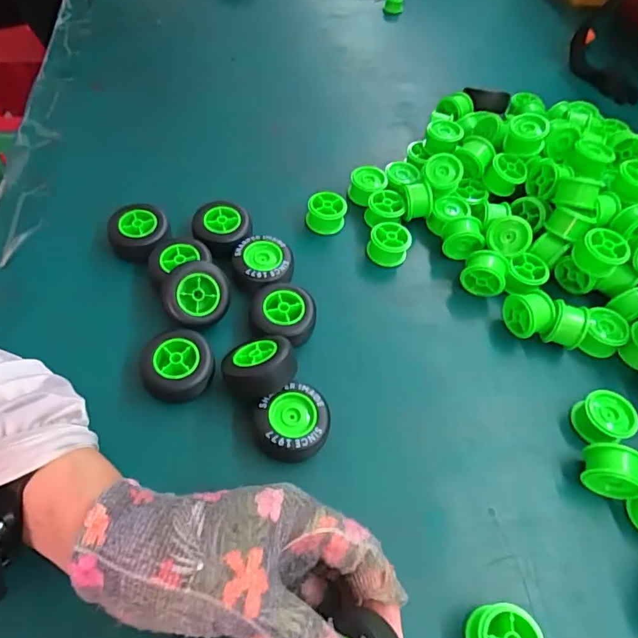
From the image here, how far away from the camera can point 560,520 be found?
32.1cm

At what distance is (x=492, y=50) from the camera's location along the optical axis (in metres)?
0.73

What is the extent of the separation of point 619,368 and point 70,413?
391 millimetres

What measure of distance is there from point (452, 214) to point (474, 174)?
0.174 feet

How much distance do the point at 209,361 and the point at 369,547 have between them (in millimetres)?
161

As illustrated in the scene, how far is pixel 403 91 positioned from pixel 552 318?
35.8cm

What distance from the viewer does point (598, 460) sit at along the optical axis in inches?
12.52

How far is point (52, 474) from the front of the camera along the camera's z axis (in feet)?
0.74

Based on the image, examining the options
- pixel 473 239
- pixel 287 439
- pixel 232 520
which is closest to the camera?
pixel 232 520

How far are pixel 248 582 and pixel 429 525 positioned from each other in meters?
0.15

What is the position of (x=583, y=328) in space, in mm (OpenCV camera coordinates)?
(194, 7, 375)

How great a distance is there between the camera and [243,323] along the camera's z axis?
0.37 metres

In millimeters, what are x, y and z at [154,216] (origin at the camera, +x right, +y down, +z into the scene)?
(-140, -86, 397)

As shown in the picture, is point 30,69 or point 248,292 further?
point 30,69

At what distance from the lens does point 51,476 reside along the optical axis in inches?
8.83

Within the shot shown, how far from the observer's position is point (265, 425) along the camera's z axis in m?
0.32

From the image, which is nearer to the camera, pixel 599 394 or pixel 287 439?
pixel 287 439

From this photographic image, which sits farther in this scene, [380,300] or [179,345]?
[380,300]

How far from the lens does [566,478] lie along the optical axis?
1.113 ft

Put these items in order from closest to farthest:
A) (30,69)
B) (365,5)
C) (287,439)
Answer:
1. (287,439)
2. (365,5)
3. (30,69)

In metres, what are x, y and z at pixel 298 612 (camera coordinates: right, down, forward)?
(-0.010, 0.126, 0.209)

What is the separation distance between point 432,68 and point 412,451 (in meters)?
0.54

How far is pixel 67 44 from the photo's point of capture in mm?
587
